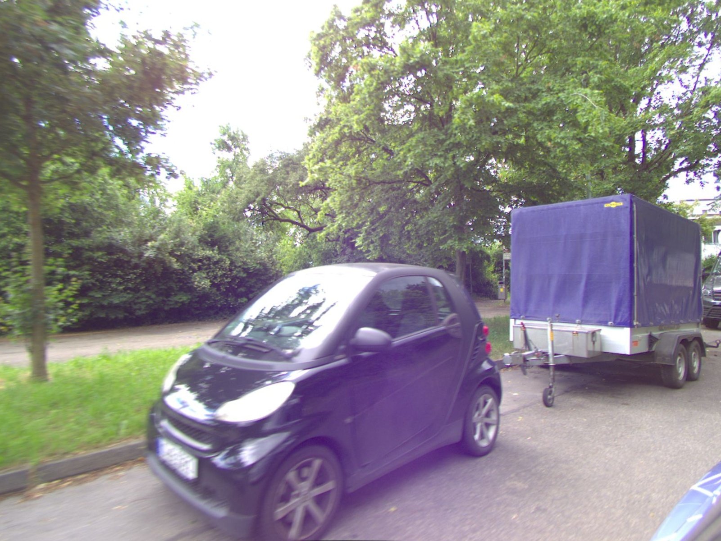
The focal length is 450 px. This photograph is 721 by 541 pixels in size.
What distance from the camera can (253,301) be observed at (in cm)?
369

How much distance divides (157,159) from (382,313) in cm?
385

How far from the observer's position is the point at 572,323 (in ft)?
19.3

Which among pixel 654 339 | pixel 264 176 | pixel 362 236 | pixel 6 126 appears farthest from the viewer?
pixel 264 176

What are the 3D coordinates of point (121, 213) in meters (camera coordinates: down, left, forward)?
(-1.81, 7.92, 14.54)

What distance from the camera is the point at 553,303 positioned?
6.14 meters

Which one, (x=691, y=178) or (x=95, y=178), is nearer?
(x=95, y=178)

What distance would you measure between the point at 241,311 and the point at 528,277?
4.37 meters

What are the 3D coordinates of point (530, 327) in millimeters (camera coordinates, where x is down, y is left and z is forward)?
(709, -2194, 5888)

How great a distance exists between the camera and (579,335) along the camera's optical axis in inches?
215

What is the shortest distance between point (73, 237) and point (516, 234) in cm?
1131

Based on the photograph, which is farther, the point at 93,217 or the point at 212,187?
the point at 212,187

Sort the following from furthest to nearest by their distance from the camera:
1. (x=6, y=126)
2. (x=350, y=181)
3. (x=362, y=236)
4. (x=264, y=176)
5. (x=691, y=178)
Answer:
(x=691, y=178), (x=264, y=176), (x=362, y=236), (x=350, y=181), (x=6, y=126)

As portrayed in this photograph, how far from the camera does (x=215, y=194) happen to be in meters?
20.7

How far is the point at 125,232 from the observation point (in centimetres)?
1207

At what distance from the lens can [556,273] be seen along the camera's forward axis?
6.12 meters

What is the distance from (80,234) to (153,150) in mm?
8125

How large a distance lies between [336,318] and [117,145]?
4.04 meters

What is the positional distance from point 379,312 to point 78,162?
14.3 feet

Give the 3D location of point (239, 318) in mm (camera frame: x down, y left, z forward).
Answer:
(369, 977, 3588)

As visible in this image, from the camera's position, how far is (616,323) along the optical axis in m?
5.57

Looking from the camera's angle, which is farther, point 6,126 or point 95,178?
point 95,178

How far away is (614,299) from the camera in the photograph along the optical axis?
5564mm
